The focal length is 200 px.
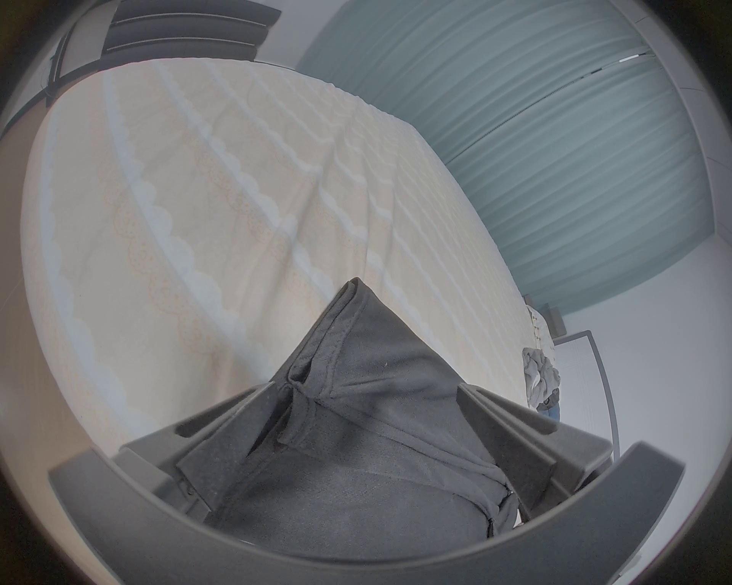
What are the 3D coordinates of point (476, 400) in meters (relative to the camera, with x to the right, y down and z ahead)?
(0.048, 0.046, 0.071)

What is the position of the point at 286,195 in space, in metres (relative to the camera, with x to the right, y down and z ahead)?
(-0.069, -0.086, 0.157)

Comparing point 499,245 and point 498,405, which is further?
point 499,245

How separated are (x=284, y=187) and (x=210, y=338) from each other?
0.14m

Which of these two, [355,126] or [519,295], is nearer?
[355,126]

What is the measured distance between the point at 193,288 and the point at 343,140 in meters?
0.30

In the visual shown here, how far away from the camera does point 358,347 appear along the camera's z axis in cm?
14.2

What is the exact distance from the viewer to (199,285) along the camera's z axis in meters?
0.09

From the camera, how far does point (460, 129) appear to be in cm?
103.6

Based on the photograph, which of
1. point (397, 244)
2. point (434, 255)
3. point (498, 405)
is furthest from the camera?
point (434, 255)

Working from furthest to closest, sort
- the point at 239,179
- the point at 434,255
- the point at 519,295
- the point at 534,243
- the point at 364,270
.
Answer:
the point at 534,243, the point at 519,295, the point at 434,255, the point at 364,270, the point at 239,179

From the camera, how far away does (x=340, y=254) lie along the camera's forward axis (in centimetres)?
17.7

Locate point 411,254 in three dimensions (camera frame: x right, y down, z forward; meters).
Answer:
(0.065, -0.052, 0.267)

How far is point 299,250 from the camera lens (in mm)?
149

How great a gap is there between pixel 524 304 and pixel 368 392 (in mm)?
1486

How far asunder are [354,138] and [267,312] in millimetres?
341

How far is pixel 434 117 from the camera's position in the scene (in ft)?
3.46

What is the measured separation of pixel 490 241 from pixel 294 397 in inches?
46.91

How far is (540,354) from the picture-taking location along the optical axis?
2.001ft

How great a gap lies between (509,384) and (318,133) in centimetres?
64.1

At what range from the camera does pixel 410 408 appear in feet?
0.52

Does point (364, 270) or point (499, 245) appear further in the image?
point (499, 245)

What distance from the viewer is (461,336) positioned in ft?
0.93
